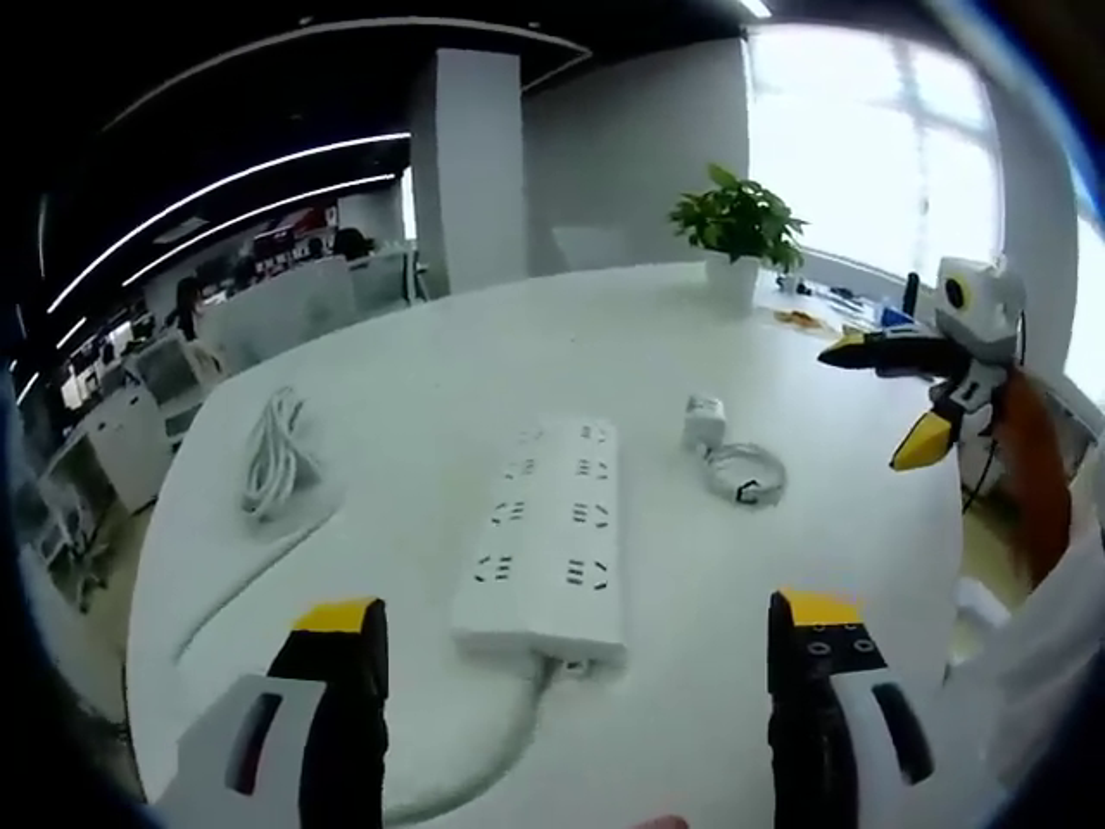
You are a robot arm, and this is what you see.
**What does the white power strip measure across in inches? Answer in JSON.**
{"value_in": 3.4}

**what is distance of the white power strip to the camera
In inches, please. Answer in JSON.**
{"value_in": 7.0}

